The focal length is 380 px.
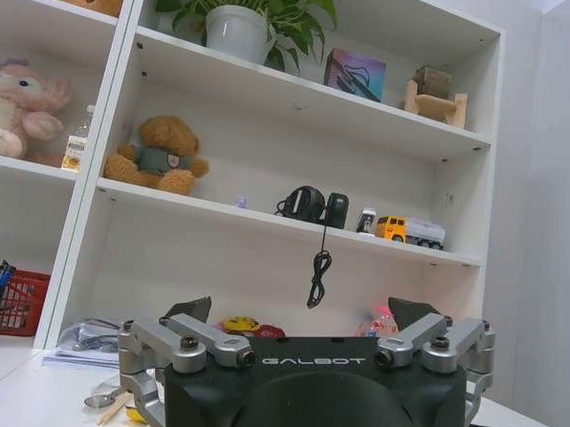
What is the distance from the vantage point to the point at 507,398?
1287 mm

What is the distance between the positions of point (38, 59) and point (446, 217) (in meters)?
1.224

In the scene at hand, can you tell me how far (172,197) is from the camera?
2.579 ft

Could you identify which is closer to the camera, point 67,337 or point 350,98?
point 67,337

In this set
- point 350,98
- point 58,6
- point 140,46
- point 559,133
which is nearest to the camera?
point 58,6

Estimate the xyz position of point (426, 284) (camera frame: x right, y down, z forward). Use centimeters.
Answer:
(44.8, 22.5, 118.8)

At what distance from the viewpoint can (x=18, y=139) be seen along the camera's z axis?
31.27 inches

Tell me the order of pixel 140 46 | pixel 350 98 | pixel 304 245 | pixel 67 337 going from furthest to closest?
pixel 304 245 → pixel 350 98 → pixel 140 46 → pixel 67 337

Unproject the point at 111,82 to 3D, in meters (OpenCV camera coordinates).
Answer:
(-0.362, -0.274, 0.779)

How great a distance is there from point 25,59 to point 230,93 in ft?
1.621

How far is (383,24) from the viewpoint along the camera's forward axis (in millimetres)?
1137

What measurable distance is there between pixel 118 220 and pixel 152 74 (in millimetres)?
393

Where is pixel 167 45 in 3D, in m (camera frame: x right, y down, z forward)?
(-0.261, -0.375, 0.832)

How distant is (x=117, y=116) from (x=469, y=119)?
3.267 ft

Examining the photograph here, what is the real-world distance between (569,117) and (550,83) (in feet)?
0.615

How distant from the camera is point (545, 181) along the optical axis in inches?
53.02

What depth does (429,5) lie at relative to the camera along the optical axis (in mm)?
1041

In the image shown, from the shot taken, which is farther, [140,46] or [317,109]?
[317,109]

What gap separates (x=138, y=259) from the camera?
0.979m

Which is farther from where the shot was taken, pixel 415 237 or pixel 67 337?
pixel 415 237

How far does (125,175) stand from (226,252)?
35.7 centimetres

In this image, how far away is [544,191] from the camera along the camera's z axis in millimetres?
1342

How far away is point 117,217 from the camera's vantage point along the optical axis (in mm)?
975
